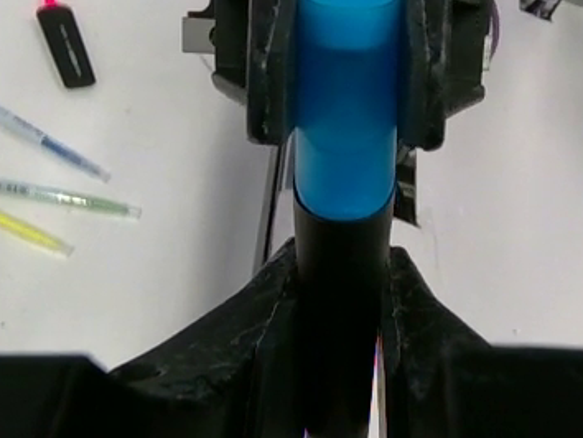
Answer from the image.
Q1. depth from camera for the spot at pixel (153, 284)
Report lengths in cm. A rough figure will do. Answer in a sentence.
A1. From the lens, the spot at pixel (153, 284) is about 47 cm away.

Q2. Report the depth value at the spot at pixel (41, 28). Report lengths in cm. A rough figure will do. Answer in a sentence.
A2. From the lens, the spot at pixel (41, 28) is about 54 cm away.

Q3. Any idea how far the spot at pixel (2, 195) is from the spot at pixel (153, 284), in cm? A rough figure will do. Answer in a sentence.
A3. A string stretched from the spot at pixel (2, 195) to the spot at pixel (153, 284) would measure 12 cm.

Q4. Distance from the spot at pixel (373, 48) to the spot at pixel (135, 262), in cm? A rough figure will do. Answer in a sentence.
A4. The Euclidean distance from the spot at pixel (135, 262) to the spot at pixel (373, 48) measures 41 cm.

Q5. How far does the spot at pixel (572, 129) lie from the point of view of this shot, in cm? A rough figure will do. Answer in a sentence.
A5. The spot at pixel (572, 129) sits 69 cm from the camera.

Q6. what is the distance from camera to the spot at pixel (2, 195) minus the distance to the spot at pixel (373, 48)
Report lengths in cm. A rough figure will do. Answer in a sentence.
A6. Depth-wise, the spot at pixel (2, 195) exceeds the spot at pixel (373, 48) by 38 cm.

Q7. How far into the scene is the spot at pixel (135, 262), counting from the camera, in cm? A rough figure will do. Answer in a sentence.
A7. Seen from the camera, the spot at pixel (135, 262) lies at a depth of 48 cm.

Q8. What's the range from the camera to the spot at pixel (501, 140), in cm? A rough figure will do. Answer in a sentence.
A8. The distance from the camera to the spot at pixel (501, 140) is 65 cm.

